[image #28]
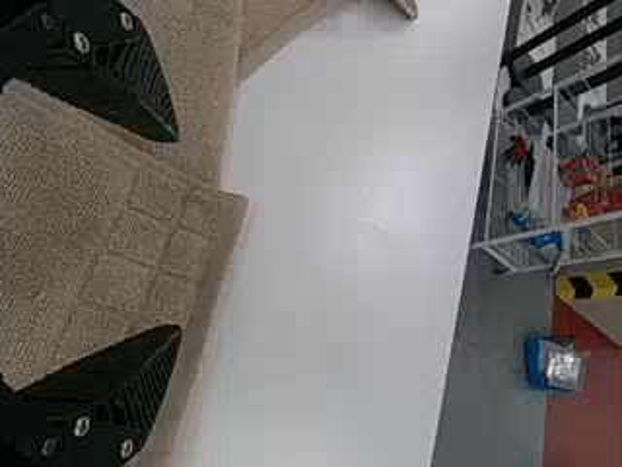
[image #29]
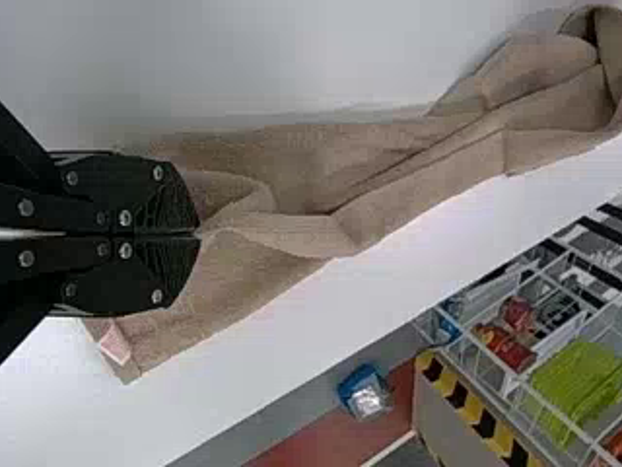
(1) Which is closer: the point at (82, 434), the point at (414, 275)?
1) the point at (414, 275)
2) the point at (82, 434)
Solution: 2) the point at (82, 434)
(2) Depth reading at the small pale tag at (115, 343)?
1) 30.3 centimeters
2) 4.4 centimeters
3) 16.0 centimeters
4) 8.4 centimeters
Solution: 1) 30.3 centimeters
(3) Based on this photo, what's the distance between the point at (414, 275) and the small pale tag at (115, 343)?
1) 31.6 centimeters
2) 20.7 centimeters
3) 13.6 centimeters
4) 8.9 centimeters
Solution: 1) 31.6 centimeters
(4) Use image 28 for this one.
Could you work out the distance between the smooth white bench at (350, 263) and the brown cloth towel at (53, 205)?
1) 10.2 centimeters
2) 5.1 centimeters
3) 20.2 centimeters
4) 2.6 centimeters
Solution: 3) 20.2 centimeters
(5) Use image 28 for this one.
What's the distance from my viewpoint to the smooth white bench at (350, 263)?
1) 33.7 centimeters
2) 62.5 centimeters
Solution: 1) 33.7 centimeters
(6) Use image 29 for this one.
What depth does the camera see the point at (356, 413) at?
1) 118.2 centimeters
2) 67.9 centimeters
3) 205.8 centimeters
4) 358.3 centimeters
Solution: 3) 205.8 centimeters
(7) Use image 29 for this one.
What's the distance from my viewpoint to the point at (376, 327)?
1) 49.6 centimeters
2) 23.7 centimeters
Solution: 1) 49.6 centimeters
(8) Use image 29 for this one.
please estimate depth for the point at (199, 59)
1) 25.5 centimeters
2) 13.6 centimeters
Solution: 1) 25.5 centimeters
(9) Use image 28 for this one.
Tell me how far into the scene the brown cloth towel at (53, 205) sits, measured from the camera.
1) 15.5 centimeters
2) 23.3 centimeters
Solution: 2) 23.3 centimeters
